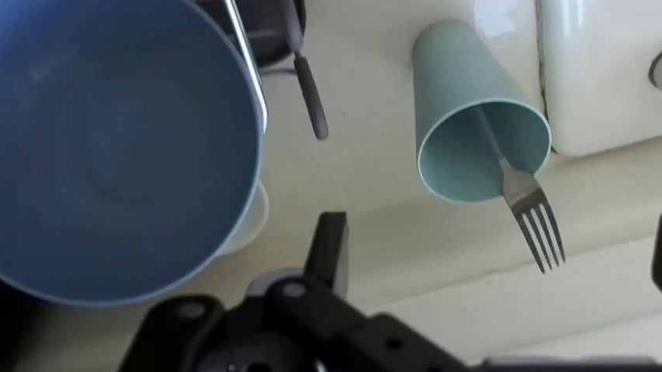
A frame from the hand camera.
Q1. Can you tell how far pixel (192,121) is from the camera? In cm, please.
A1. About 34.6 cm.

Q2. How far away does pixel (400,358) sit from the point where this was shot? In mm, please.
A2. Close to 88 mm.

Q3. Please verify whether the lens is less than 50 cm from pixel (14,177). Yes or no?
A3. yes

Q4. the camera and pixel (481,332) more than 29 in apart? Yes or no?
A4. no

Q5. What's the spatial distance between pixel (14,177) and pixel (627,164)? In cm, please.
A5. roughly 49.0 cm

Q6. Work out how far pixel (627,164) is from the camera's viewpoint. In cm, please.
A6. The camera is 51.9 cm from pixel (627,164).

